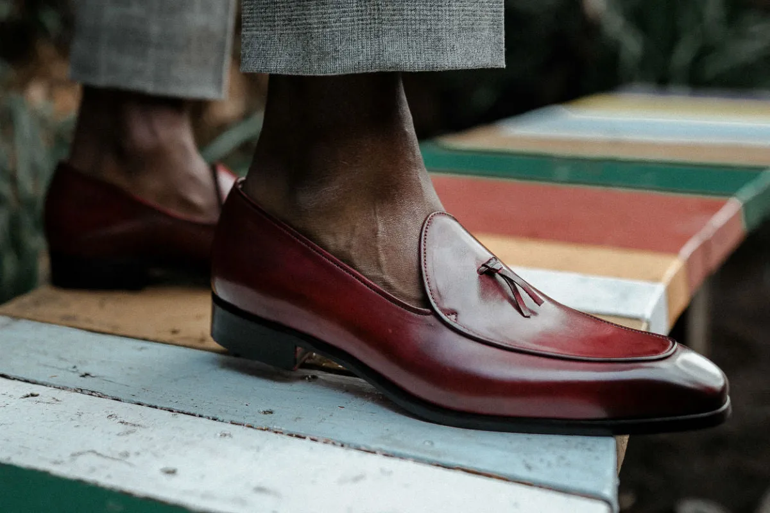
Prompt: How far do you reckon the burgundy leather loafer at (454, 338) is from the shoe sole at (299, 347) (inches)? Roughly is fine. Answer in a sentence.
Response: The distance of the burgundy leather loafer at (454, 338) from the shoe sole at (299, 347) is about 5 inches.

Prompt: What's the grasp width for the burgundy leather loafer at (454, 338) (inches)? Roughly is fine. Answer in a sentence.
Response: Side to side, the width of the burgundy leather loafer at (454, 338) is about 4 inches.

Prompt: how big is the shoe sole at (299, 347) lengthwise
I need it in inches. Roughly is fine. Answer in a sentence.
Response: The actual length of the shoe sole at (299, 347) is close to 11 inches.

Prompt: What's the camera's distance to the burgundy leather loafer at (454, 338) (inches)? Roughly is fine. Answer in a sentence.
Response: The camera is separated from the burgundy leather loafer at (454, 338) by 23 inches.

